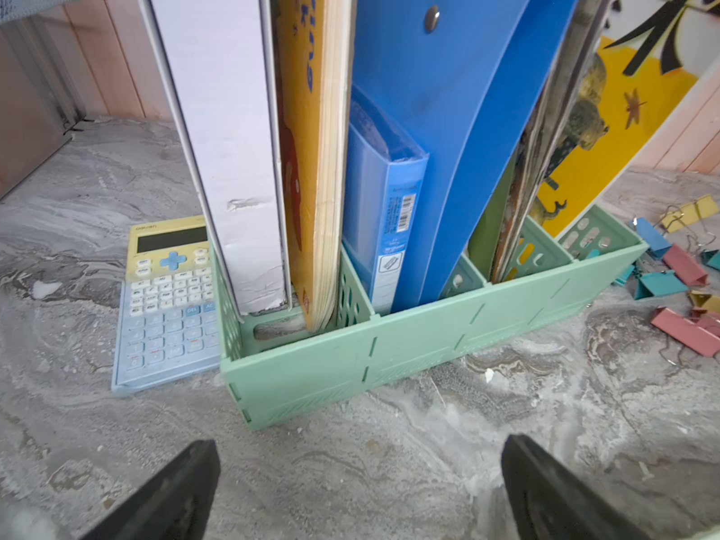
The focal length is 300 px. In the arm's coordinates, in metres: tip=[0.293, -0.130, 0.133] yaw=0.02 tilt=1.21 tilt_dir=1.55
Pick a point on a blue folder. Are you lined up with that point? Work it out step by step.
Blue folder: pixel (456, 81)
Spot straight below the gripper: (337, 507)
Gap right in the image ≈ 0.028 m
Gap up in the image ≈ 0.099 m
Image right, in the arm's axes = (cos(yaw), sin(yaw)) = (cos(0.02), sin(0.02)) = (1.000, 0.020)
Image up, in the arm's axes = (-sin(yaw), cos(yaw)) = (-0.020, 1.000)
Move = gap right * image right + gap up * image up = 0.028 * (1.000, 0.020) + 0.099 * (-0.020, 1.000) = (0.026, 0.100) m
Goal = tip + move = (0.293, -0.130) + (0.026, 0.100) = (0.319, -0.030) m
Length of the move = sqrt(0.026^2 + 0.100^2) = 0.103 m
Lined up (within 0.02 m)? 0.103 >= 0.02, so no
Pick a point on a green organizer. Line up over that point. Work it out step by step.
Green organizer: pixel (288, 374)
Spot straight below the gripper: (337, 507)
Gap right in the image ≈ -0.034 m
Gap up in the image ≈ 0.048 m
Image right, in the arm's axes = (cos(yaw), sin(yaw)) = (cos(0.02), sin(0.02)) = (1.000, 0.020)
Image up, in the arm's axes = (-sin(yaw), cos(yaw)) = (-0.020, 1.000)
Move = gap right * image right + gap up * image up = -0.034 * (1.000, 0.020) + 0.048 * (-0.020, 1.000) = (-0.035, 0.047) m
Goal = tip + move = (0.293, -0.130) + (-0.035, 0.047) = (0.258, -0.083) m
Length of the move = sqrt((-0.035)^2 + 0.047^2) = 0.059 m
Lined up already (within 0.02 m)? 0.059 >= 0.02, so no
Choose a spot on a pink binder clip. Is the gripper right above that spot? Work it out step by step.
Pink binder clip: pixel (711, 321)
Spot straight below the gripper: (337, 507)
Gap right in the image ≈ 0.368 m
Gap up in the image ≈ 0.147 m
Image right, in the arm's axes = (cos(yaw), sin(yaw)) = (cos(0.02), sin(0.02)) = (1.000, 0.020)
Image up, in the arm's axes = (-sin(yaw), cos(yaw)) = (-0.020, 1.000)
Move = gap right * image right + gap up * image up = 0.368 * (1.000, 0.020) + 0.147 * (-0.020, 1.000) = (0.365, 0.154) m
Goal = tip + move = (0.293, -0.130) + (0.365, 0.154) = (0.658, 0.024) m
Length of the move = sqrt(0.365^2 + 0.154^2) = 0.396 m
Lined up (within 0.02 m)? 0.396 >= 0.02, so no
